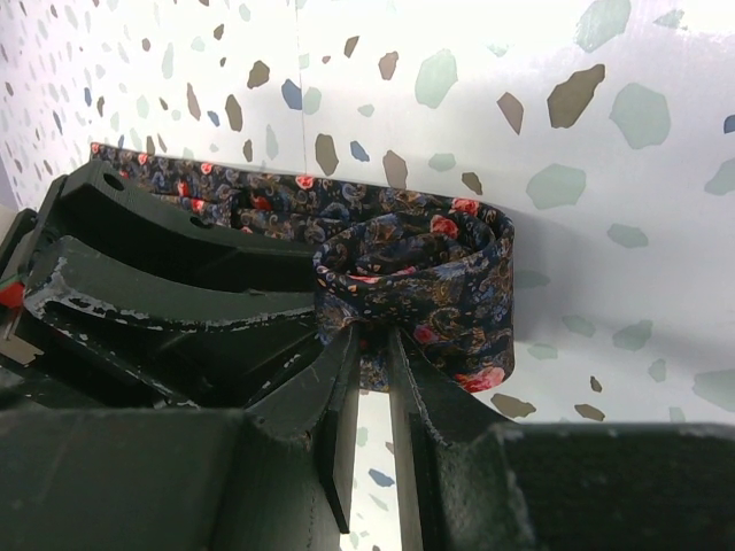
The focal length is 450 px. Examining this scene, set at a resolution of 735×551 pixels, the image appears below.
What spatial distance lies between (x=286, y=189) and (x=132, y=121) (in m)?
0.18

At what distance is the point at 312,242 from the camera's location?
20.7cm

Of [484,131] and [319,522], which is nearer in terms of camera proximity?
[319,522]

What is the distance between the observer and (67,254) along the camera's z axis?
115 mm

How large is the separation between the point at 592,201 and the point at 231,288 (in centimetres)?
13.4

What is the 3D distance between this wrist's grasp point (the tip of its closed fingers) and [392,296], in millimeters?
22

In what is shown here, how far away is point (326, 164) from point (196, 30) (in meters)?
0.11

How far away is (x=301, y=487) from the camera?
6.4 cm

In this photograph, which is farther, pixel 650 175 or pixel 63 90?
pixel 63 90

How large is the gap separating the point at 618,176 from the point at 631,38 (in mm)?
37

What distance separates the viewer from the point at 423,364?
0.349 feet

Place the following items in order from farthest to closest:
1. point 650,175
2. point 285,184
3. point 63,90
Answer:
point 63,90, point 285,184, point 650,175

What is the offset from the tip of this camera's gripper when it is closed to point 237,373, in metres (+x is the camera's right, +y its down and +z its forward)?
(-0.049, 0.015, 0.014)

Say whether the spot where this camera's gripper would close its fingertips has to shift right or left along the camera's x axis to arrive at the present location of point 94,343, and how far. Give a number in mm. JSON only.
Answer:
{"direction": "left", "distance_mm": 72}

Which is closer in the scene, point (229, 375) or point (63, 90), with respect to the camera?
point (229, 375)

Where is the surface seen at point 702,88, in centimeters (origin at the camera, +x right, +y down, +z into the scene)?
(8.5, -5.0, 11.6)

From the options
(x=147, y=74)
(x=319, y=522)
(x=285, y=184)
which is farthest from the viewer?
(x=147, y=74)

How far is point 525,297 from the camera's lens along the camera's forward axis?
16.8 cm

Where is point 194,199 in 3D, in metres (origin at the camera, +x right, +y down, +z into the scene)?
(-0.107, -0.049, 0.264)

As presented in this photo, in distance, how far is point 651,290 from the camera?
0.14 metres

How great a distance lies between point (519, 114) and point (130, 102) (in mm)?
284

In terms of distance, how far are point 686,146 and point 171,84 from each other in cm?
27.2

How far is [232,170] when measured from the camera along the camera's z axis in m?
0.23

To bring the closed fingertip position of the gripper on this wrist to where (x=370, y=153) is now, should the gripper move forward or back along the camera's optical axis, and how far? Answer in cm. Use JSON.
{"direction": "forward", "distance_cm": 4.4}

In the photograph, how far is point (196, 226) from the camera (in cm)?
16.9

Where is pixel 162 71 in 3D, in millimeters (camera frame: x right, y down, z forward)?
(-132, -130, 275)

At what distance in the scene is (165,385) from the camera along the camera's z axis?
13.5cm
